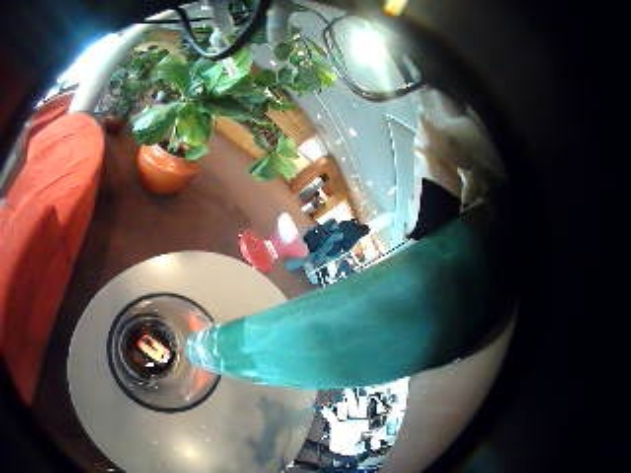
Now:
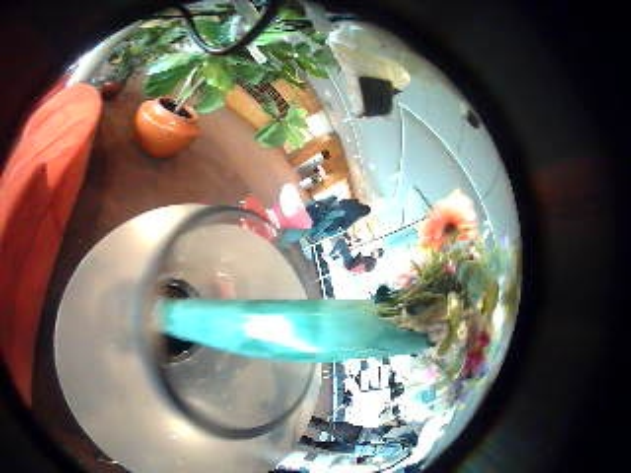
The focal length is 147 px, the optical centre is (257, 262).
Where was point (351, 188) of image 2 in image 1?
[352, 207]
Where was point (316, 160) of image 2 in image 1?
[315, 184]
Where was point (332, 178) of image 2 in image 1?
[333, 199]
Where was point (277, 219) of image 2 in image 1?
[274, 249]
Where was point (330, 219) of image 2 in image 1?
[330, 243]
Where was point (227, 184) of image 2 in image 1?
[228, 217]
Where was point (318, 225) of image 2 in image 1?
[319, 250]
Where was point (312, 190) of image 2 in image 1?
[314, 213]
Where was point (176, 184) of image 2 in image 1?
[179, 221]
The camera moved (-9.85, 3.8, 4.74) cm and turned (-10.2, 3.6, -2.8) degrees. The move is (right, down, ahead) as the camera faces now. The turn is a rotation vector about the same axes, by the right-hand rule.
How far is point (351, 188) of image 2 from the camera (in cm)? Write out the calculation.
Same point in image 1: (352, 207)
Lens distortion: too large to triangulate
Estimated depth ≈ 511.2 cm
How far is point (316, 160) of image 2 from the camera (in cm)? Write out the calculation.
Same point in image 1: (315, 184)
Lens distortion: too large to triangulate
Estimated depth ≈ 515.9 cm
